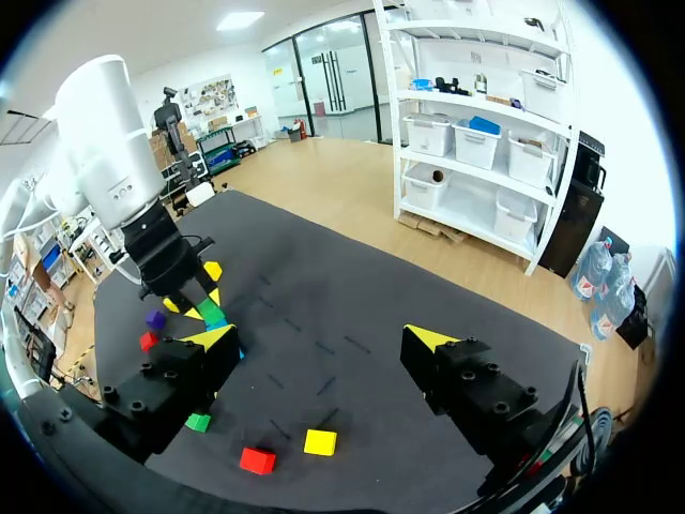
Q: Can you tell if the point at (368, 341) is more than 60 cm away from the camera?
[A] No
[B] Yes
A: [A]
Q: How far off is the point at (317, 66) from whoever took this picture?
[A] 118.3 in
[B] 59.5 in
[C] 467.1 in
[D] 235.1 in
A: [A]
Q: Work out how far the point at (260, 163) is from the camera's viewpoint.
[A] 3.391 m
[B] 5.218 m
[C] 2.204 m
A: [A]
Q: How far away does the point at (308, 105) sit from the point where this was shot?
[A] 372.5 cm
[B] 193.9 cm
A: [A]
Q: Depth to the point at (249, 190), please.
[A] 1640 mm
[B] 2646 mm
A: [B]
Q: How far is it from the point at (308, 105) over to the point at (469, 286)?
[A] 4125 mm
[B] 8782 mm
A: [A]
